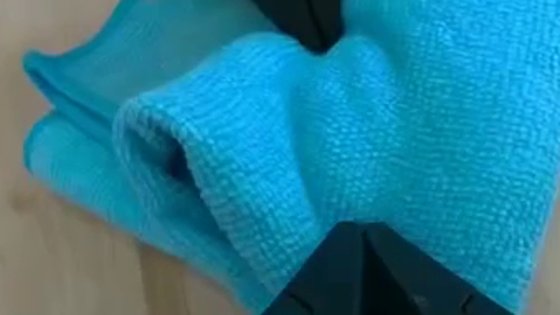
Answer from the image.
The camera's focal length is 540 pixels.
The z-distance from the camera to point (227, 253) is 12 cm.
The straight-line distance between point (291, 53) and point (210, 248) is 5 cm.
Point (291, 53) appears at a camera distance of 13 cm.
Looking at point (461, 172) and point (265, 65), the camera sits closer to point (461, 172).
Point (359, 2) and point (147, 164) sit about 6 cm from each other.
